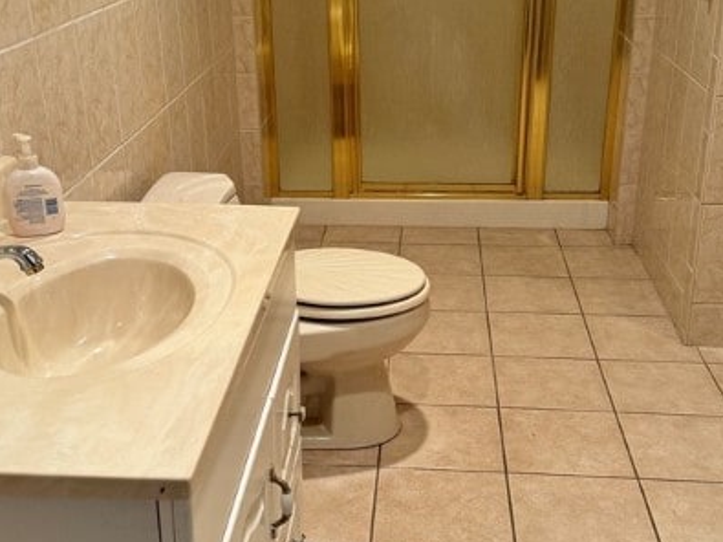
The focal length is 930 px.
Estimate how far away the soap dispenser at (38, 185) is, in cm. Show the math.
Edge pixels: (29, 134), (37, 238)
True span ≈ 15.2 cm
Span in pixels = √((37 - 29)² + (238 - 134)²) = 104 px
Distance = focal length · true span / span in pixels = 930 · 15.2 / 104 = 135.9 cm
